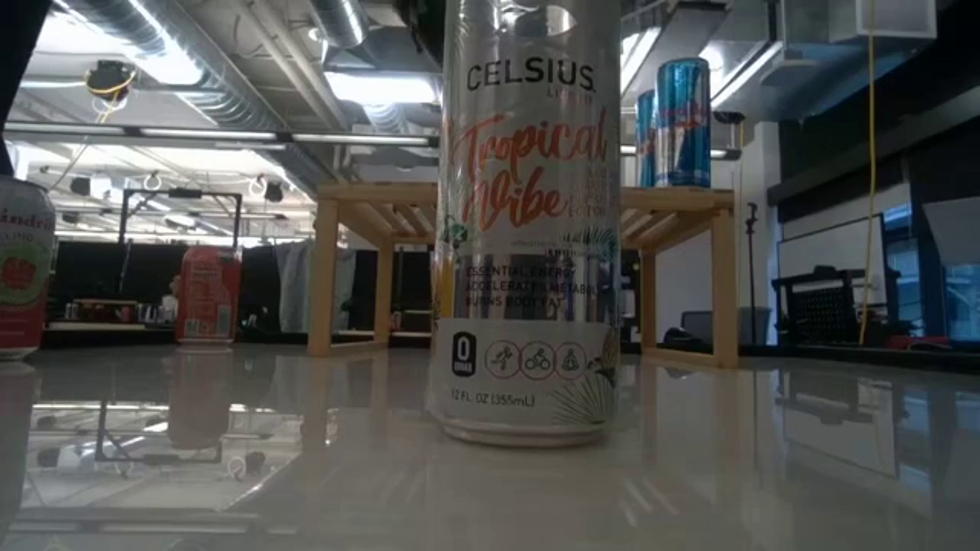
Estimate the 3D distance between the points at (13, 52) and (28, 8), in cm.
3.7
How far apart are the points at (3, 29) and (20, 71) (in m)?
0.03
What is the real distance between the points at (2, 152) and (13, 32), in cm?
9.3
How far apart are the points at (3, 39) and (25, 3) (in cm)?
3.4
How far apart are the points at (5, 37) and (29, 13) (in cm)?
2.9
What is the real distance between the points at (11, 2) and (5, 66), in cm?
4.8
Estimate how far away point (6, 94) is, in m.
0.40
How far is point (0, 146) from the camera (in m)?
0.40
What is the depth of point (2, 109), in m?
0.40
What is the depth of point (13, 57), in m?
0.39
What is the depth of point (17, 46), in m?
0.39
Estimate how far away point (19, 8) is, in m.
0.39
